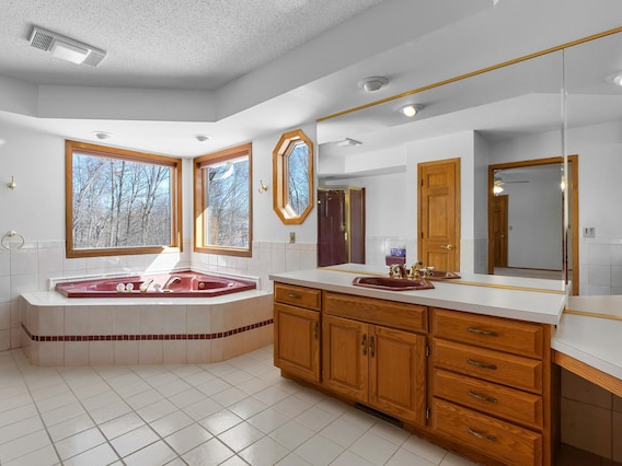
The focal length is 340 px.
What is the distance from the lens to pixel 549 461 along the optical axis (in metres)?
1.41

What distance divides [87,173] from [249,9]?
2865 mm

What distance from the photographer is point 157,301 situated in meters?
2.92

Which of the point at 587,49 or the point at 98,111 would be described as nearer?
the point at 587,49

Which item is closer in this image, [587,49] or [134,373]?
[587,49]

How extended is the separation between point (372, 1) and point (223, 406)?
2486 mm

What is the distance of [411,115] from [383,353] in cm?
158

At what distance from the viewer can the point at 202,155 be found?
435cm

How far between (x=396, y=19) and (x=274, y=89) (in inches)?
38.5

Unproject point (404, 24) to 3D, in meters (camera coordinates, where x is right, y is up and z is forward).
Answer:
(0.47, 1.05, 1.72)

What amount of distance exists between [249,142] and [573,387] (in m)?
3.32

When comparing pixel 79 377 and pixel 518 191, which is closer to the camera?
pixel 518 191

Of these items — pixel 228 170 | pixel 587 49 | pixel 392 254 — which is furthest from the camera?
pixel 228 170

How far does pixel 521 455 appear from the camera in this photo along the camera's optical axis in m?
1.46

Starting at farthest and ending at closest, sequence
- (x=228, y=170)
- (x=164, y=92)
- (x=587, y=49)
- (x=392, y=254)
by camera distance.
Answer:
(x=228, y=170), (x=164, y=92), (x=392, y=254), (x=587, y=49)

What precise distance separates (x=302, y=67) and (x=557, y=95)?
1.49m

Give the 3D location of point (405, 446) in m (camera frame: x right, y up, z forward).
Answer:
(0.49, -1.10, 1.77)

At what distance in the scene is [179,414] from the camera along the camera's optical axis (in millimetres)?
2066

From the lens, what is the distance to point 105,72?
2628 mm

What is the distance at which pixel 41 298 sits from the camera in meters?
3.03

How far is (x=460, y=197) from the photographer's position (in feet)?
6.98

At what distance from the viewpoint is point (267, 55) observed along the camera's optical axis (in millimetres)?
2373

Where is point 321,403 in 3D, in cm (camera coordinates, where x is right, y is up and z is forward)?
(7, -109, 221)
